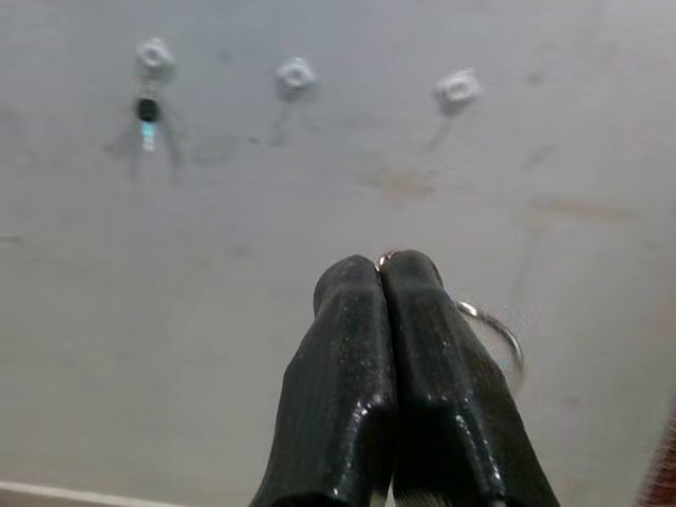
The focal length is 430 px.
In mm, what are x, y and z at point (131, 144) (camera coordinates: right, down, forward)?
(-332, -167, 689)

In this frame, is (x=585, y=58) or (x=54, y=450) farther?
(x=54, y=450)

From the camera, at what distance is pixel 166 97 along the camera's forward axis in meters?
0.66

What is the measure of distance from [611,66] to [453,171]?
24.9cm

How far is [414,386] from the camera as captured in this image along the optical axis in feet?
0.20

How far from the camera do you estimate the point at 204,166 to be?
0.69 m

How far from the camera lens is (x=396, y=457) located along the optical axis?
6.3 centimetres

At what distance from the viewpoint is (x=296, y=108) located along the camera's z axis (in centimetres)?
64.6

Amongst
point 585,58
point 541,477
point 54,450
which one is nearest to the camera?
point 541,477

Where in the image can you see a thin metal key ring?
(499, 330)

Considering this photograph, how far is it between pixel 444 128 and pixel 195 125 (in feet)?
1.25

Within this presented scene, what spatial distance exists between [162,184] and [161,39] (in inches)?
8.61

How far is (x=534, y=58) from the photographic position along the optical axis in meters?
0.59

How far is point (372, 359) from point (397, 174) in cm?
61.5

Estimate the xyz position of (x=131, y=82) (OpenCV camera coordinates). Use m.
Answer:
(-0.319, -0.256, 0.660)

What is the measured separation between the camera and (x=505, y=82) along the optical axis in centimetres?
60.3

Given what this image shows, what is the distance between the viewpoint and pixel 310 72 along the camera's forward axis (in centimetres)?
62.7
